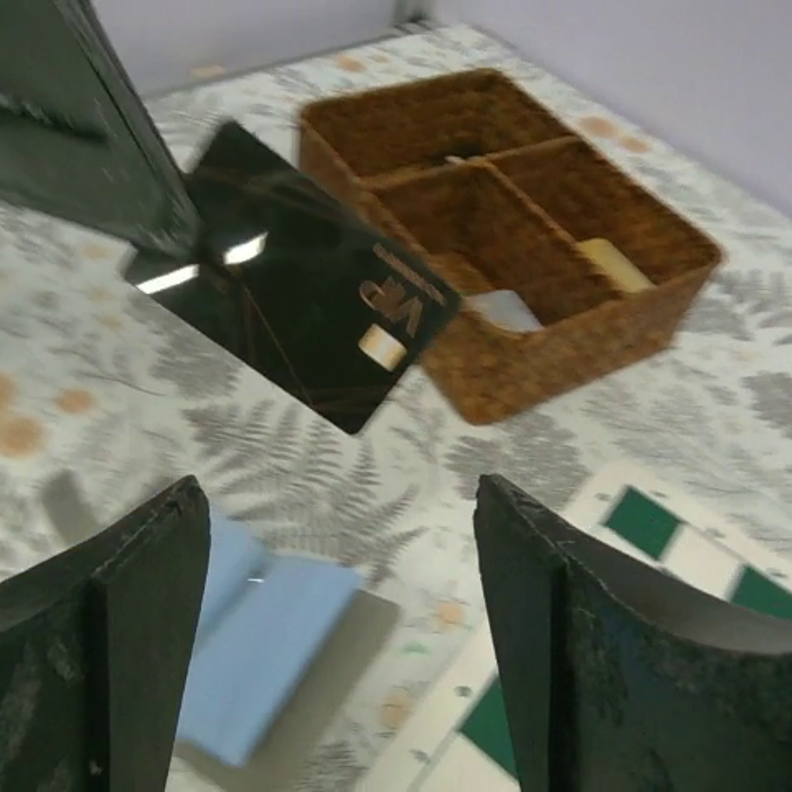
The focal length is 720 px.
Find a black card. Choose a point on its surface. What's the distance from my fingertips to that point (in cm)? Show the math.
Where the fingertips would meet: at (341, 492), depth ≈ 14.9 cm
Black card: at (299, 314), depth ≈ 20.0 cm
Forward = object depth − fingertip depth = 20.0 − 14.9 = 5.1 cm
Right of the fingertips ≈ -1.2 cm
Down from the fingertips ≈ -4.3 cm
Straight-line distance = √(forward² + right² + down²) = √(5.1² + (-1.2)² + (-4.3)²) = 6.8 cm
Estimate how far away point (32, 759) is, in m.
0.07
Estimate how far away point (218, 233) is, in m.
0.20
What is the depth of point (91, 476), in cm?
39.4
